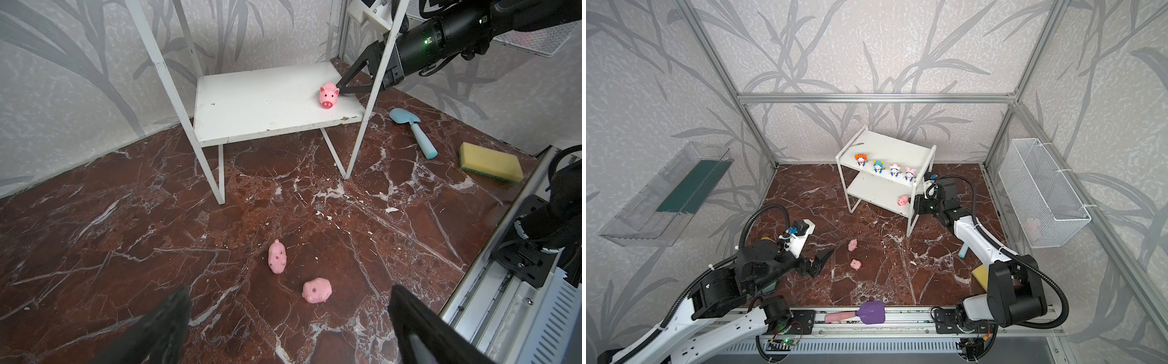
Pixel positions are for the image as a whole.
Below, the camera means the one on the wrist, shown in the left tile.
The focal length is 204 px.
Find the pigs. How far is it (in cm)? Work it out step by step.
Pixel: (328, 97)
Endpoints: (325, 108), (331, 82)
Size in the image = √((331 - 325)² + (108 - 82)²) = 27 px
Physical size ≈ 4.4 cm
Depth = focal length · physical size / size in the image = 204 · 4.4 / 27 = 33.2 cm
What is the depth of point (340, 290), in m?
0.341
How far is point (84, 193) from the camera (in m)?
0.459
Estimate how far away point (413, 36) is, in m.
0.289
